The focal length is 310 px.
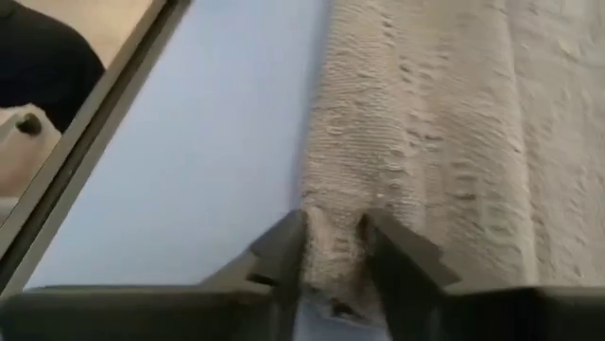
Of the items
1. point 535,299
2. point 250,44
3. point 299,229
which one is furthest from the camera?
point 250,44

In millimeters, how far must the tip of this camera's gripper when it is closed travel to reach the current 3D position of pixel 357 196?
14

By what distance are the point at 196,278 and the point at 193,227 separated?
0.041 meters

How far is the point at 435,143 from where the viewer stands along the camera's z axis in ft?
0.421

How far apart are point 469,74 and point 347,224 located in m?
0.099

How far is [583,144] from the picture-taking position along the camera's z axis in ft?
0.466

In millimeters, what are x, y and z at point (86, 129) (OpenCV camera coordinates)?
(-77, -15, 108)

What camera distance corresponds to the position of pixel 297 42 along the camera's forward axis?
13.8 cm

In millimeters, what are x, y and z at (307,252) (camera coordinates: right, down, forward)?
(1, 26, 100)

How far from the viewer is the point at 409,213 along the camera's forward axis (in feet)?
0.369

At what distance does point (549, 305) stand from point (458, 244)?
0.075 meters

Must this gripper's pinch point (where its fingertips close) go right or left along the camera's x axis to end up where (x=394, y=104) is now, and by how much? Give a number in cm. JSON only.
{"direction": "right", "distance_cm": 2.8}

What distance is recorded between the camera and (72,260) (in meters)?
0.090

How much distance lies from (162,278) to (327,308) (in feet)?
0.168

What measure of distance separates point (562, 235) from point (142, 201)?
6.32 inches

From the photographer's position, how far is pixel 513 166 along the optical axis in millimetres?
127

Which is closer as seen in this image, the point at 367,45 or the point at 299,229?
the point at 299,229

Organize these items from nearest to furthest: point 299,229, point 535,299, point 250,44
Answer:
1. point 535,299
2. point 299,229
3. point 250,44

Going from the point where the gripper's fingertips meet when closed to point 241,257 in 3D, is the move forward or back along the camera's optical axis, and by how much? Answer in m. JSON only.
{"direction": "back", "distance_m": 0.036}

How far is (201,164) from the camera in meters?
0.108

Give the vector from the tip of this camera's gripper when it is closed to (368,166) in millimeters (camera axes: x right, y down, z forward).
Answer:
(14, -21, 8)

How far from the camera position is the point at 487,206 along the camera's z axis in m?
0.119

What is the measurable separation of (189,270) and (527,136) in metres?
0.152

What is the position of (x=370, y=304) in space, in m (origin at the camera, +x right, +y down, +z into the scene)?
(0.021, 0.042, 0.097)

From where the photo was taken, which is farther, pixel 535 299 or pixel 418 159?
pixel 418 159

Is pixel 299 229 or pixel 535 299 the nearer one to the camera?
pixel 535 299

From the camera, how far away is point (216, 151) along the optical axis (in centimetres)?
11.1
